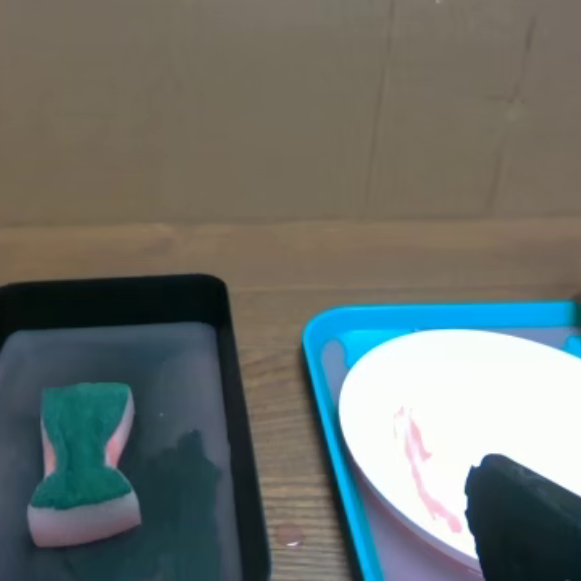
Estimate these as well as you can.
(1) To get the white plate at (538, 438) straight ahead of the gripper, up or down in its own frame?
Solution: Down
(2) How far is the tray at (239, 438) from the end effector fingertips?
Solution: 21.3 centimetres
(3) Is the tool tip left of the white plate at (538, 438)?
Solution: Yes
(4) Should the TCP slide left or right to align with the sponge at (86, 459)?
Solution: Left
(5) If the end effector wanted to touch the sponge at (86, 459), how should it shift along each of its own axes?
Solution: 7.0 centimetres left, 13.3 centimetres down and 14.3 centimetres forward
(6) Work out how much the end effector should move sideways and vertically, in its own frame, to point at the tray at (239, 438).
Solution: 1.3 centimetres right and 13.6 centimetres down
